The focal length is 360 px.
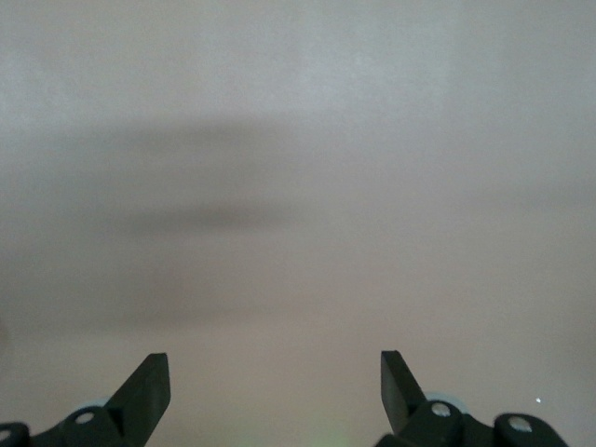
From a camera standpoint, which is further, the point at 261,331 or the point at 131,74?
the point at 261,331

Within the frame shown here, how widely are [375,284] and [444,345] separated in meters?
0.167

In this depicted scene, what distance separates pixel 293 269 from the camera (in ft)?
1.734

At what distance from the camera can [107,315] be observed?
53.7 centimetres

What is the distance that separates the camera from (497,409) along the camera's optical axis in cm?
63.1

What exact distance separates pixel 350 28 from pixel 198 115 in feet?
0.700

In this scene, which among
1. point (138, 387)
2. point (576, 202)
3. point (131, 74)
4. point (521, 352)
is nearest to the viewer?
point (138, 387)

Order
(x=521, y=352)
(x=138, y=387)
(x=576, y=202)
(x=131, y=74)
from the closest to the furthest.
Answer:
(x=138, y=387)
(x=131, y=74)
(x=576, y=202)
(x=521, y=352)

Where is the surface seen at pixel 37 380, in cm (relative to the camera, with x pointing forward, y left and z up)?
(55.8, 41.1, -24.3)

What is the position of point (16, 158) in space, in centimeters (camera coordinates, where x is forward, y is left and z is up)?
(45.9, 36.5, 8.5)

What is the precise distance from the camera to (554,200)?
0.513m

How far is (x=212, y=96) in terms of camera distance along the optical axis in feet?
1.463

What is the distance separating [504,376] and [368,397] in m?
0.235

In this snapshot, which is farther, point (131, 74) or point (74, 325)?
point (74, 325)

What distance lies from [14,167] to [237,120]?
0.969 feet

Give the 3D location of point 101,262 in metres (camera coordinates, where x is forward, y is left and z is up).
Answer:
(0.510, 0.283, -0.053)

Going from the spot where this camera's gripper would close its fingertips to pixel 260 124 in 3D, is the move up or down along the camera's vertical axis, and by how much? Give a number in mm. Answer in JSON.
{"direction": "up", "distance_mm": 188}

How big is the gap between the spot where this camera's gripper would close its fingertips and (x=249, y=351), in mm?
433

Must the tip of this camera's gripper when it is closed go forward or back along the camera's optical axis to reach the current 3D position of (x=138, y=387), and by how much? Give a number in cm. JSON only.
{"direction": "back", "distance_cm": 4.3}

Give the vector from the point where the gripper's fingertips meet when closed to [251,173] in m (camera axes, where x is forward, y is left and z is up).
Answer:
(0.322, 0.054, 0.129)

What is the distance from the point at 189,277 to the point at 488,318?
47.1cm

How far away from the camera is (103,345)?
1.807 feet

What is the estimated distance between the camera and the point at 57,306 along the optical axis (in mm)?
529

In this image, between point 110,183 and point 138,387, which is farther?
point 110,183

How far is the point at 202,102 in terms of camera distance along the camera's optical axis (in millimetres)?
448

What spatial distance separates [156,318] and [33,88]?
34.3 centimetres

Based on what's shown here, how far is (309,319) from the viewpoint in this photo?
1.824ft
